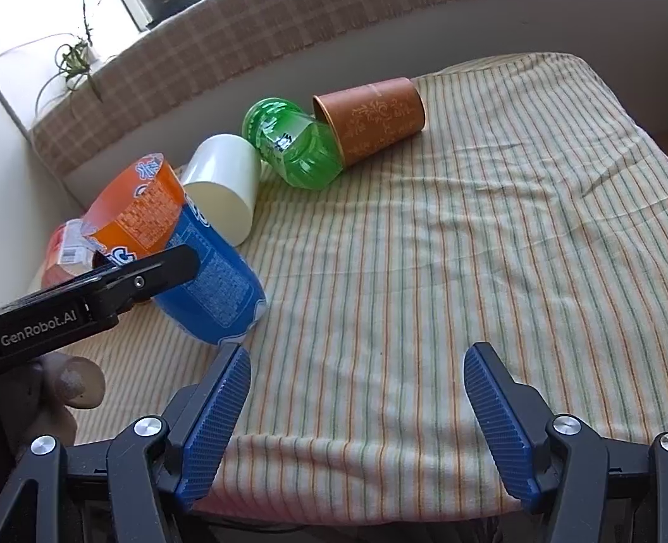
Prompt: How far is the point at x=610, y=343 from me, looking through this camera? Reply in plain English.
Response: The camera is separated from the point at x=610, y=343 by 0.152 m.

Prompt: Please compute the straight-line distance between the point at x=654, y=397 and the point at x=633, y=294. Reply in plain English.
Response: The estimated distance from the point at x=633, y=294 to the point at x=654, y=397 is 0.058 m.

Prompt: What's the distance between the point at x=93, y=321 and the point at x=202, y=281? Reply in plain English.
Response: The estimated distance from the point at x=202, y=281 to the point at x=93, y=321 is 0.088 m.

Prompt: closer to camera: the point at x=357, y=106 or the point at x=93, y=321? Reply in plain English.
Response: Comparing how far the point at x=357, y=106 and the point at x=93, y=321 are from the camera, the nearer is the point at x=93, y=321.

